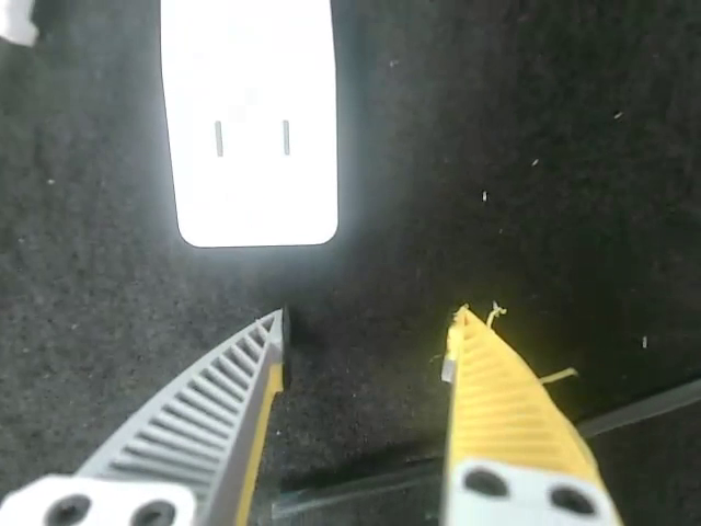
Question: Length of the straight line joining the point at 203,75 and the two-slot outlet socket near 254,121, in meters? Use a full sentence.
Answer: From the point at 203,75 to the two-slot outlet socket near 254,121 it is 0.013 m.

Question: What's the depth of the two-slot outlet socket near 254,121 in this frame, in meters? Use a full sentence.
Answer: From where the picture was taken, the two-slot outlet socket near 254,121 is about 0.098 m away.

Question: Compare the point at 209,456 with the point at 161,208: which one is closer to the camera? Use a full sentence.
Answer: Comparing the point at 209,456 and the point at 161,208, the smaller distance from the camera belongs to the point at 209,456.

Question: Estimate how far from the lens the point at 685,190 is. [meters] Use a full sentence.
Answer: The point at 685,190 has a depth from the camera of 0.119 m.

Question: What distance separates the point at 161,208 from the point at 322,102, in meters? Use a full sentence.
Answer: The segment joining the point at 161,208 and the point at 322,102 has a length of 0.048 m.

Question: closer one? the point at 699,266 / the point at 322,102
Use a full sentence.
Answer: Of the point at 699,266 and the point at 322,102, the shallower in depth is the point at 322,102.

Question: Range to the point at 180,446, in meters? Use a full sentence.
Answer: From the lens, the point at 180,446 is about 0.083 m away.

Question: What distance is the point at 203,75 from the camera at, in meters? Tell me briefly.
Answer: The depth of the point at 203,75 is 0.096 m.

